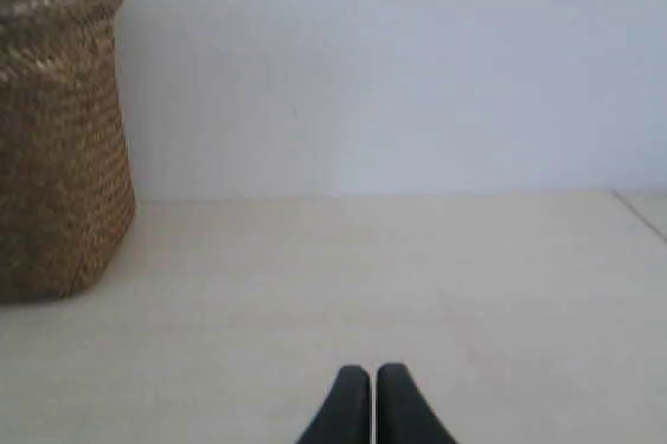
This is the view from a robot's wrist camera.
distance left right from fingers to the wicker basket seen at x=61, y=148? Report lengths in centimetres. Left: 24.1 centimetres.
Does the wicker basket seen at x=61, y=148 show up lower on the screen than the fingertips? No.
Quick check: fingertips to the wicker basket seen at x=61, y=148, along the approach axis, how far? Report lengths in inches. 14.1 inches.
